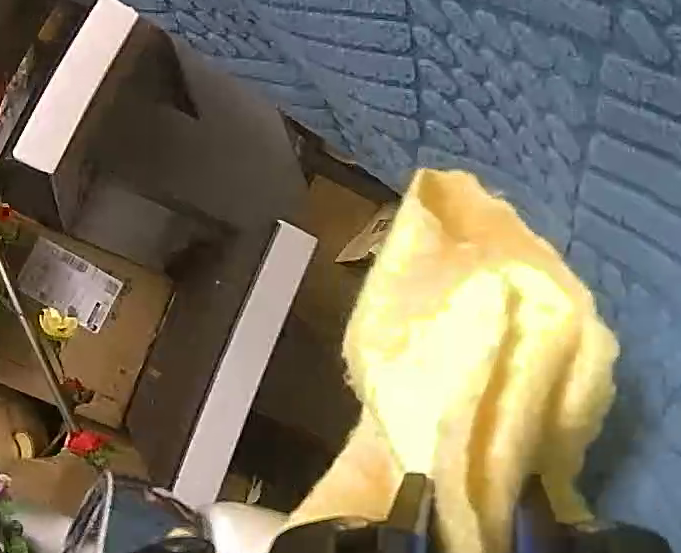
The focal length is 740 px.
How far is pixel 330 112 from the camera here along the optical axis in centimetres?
29.3

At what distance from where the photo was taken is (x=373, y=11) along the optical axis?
213 mm

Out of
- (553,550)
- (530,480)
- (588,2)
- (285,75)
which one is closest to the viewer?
(553,550)

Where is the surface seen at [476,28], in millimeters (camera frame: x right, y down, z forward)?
(36, -68, 196)

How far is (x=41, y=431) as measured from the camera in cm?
106.4

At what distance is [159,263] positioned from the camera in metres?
1.03

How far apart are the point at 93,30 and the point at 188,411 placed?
1.039 feet

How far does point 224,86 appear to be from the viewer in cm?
92.1

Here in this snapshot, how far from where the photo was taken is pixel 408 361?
0.13m

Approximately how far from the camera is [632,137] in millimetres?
180

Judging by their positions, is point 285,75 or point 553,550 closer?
point 553,550

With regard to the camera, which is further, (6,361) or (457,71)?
(6,361)

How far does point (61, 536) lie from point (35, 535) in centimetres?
2.3

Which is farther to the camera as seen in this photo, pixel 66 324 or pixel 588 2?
pixel 66 324

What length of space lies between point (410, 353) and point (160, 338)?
2.787 ft

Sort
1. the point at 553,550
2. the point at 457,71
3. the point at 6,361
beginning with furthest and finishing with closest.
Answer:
the point at 6,361 → the point at 457,71 → the point at 553,550

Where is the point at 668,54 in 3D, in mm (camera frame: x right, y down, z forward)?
(74, -53, 156)

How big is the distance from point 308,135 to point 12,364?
0.49 m

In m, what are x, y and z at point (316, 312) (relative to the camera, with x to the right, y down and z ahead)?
(-0.025, 0.037, 0.773)

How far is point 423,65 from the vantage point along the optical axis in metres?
0.22

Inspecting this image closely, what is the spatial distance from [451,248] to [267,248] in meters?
0.46

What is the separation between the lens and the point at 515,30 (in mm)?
186

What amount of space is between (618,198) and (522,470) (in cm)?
11.0
